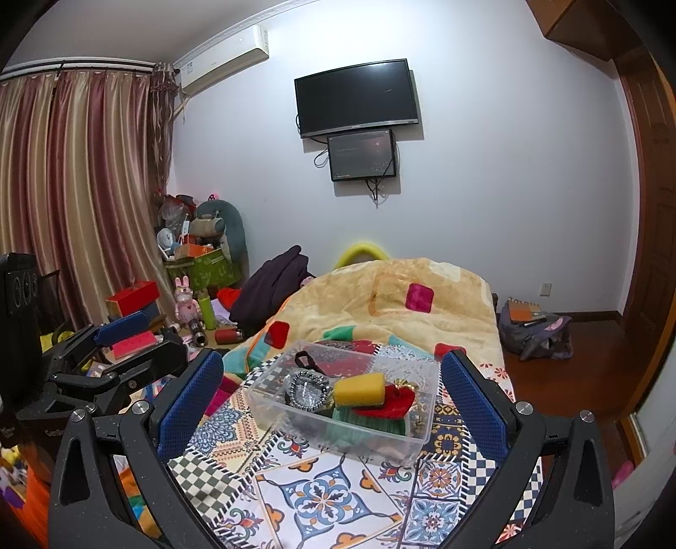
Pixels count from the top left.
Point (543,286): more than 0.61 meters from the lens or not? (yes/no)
yes
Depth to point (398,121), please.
1.24 meters
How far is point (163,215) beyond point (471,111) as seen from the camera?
0.72 meters
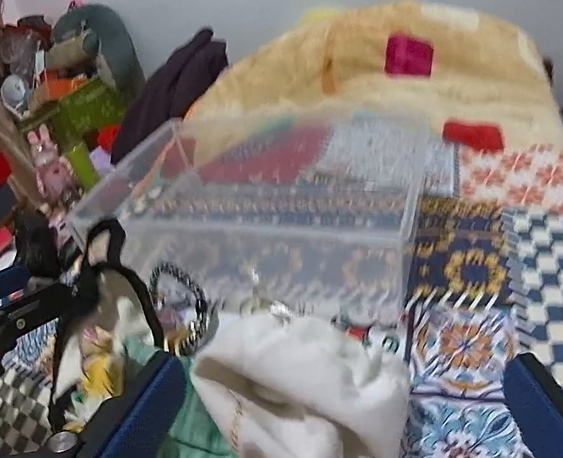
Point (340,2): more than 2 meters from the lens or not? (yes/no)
no
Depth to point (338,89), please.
0.68 meters
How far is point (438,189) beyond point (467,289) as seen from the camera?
0.16 meters
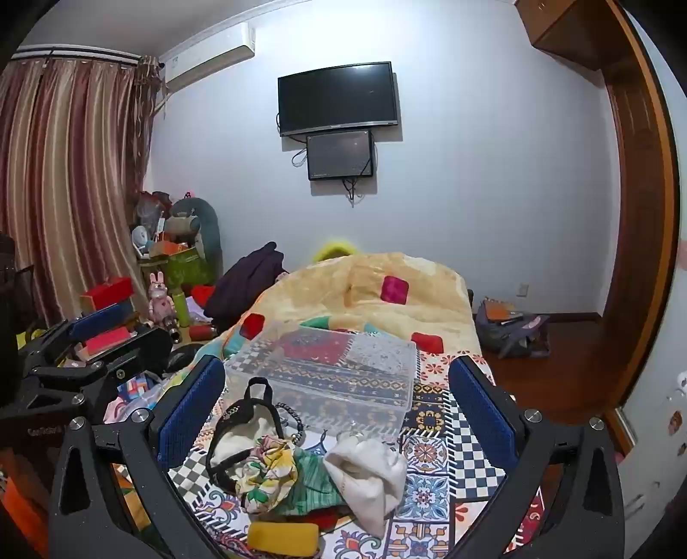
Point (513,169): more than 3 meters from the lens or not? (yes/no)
no
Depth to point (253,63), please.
1.34 meters
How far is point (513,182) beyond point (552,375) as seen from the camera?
0.25 meters
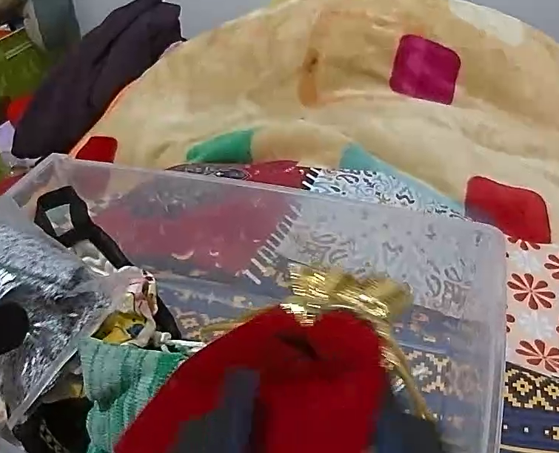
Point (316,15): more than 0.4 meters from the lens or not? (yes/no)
yes
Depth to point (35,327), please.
0.15 meters
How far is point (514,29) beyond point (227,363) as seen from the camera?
0.44 meters
